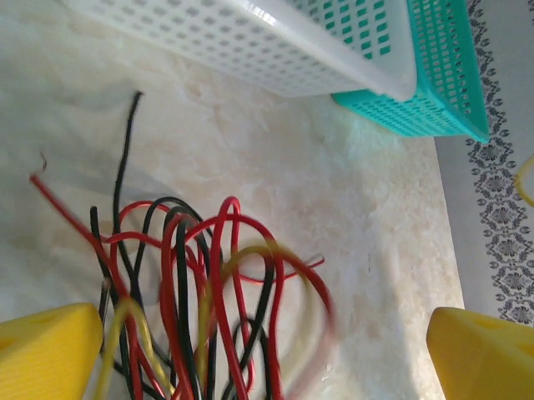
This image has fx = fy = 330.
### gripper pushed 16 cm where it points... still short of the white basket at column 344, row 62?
No

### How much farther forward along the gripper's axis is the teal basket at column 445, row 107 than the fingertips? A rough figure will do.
25 cm

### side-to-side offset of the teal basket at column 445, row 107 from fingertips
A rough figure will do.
Right by 17 cm

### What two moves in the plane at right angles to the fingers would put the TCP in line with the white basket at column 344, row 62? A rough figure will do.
Right by 4 cm, then up by 6 cm

